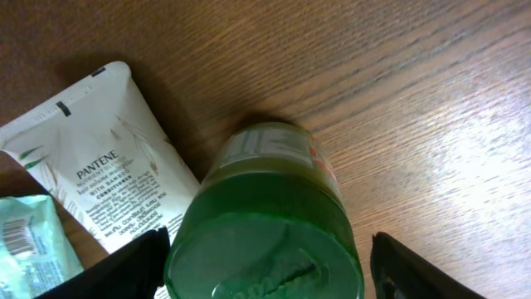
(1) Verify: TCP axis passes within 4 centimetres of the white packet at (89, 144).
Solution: no
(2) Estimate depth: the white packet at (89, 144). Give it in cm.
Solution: 13.7 centimetres
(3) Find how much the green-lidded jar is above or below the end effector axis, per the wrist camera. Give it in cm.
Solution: up: 1.3 centimetres
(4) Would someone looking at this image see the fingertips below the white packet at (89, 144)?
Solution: yes
